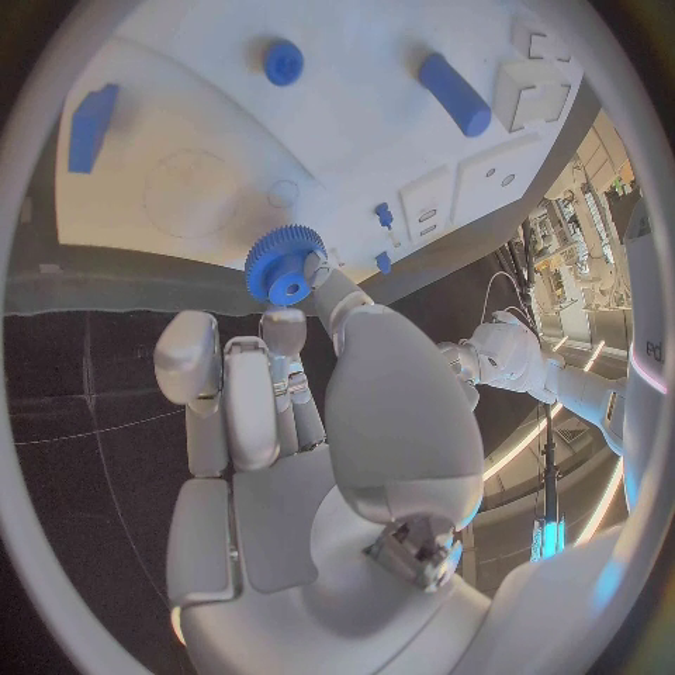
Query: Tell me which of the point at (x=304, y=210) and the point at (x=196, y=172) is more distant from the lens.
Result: point at (x=304, y=210)
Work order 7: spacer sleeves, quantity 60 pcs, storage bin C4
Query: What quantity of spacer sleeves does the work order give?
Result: 60 pcs
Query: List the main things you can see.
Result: Robot hand, blue parts, white pieces, pale work surface, robot arm, strip lights
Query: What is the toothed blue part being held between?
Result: It is between the thumb and a finger of the grey robot hand.
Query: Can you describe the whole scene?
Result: A grey robot hand holds a blue toothed part at the edge of a pale work surface. Other blue parts and some white pieces are laid out on the surface. A white robot arm and a lit indoor space are visible on the right.
